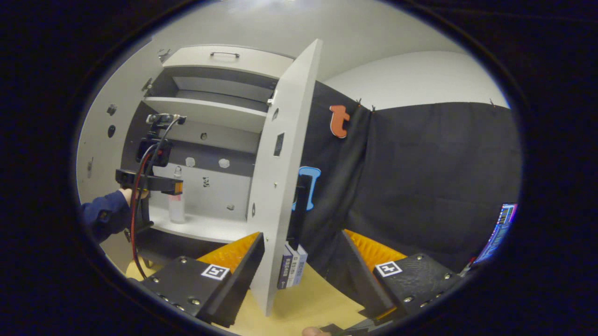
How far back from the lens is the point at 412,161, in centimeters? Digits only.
76.3
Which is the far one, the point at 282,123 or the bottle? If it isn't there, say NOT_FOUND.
bottle
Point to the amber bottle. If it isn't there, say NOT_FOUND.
NOT_FOUND
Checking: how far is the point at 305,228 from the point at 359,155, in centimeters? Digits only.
75.3
